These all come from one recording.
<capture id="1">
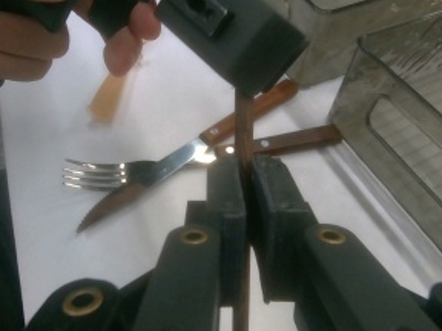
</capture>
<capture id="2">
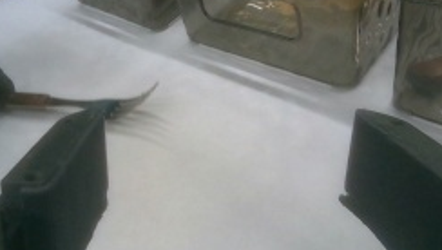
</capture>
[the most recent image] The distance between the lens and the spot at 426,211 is 7.7 cm.
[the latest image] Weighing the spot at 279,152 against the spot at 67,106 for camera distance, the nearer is the spot at 279,152.
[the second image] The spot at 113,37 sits 37.2 cm from the camera.
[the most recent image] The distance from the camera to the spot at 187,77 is 30.6 cm.
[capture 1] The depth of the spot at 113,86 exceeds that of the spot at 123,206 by 4.8 cm.
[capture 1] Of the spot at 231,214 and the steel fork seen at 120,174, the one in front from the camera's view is the spot at 231,214.
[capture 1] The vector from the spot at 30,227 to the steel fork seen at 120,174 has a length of 6.8 cm.
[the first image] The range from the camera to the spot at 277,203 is 7.5 cm.
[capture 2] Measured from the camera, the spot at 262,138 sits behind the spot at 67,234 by 17.8 cm.
